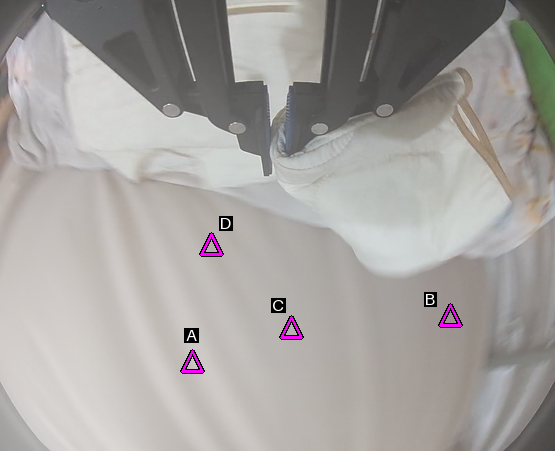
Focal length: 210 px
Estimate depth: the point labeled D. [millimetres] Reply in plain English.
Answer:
Along the camera's viewing axis, the point labeled D is 368 mm out.
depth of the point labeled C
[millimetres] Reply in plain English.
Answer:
The distance from the camera to the point labeled C is 314 mm.
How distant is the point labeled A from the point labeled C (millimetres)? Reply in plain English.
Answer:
Straight-line distance, the point labeled C to the point labeled A: 163 mm.
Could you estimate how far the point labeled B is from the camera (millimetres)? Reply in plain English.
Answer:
The distance from the camera to the point labeled B is 329 mm.
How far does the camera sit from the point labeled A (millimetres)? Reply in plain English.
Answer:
From the viewpoint of this photo, the point labeled A is 245 mm away.
